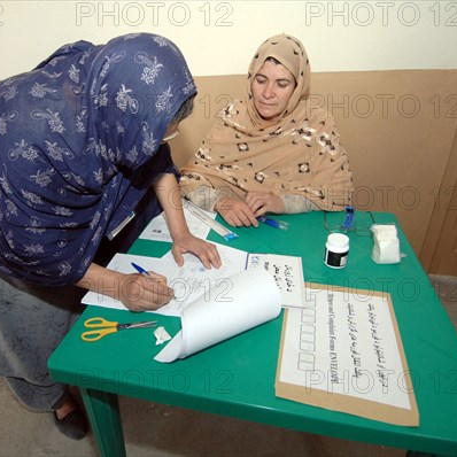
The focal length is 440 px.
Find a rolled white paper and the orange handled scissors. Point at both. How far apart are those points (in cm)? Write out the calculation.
Rolled white paper: pixel (225, 314), depth ≈ 91.2 cm
Orange handled scissors: pixel (109, 327), depth ≈ 98.6 cm
Difference across the image ≈ 26.0 cm
Depth difference = 98.6 - 91.2 = 7.4 cm
Straight-line distance = √(difference across the image² + depth difference²) = √(26.0² + 7.4²) = 27.0 cm
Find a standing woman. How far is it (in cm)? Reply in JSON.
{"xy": [61, 202], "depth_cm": 104.6}
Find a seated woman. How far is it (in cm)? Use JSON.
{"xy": [270, 147], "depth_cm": 172.1}
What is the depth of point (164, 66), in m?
0.94
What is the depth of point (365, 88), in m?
1.99
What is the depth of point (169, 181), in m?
1.49
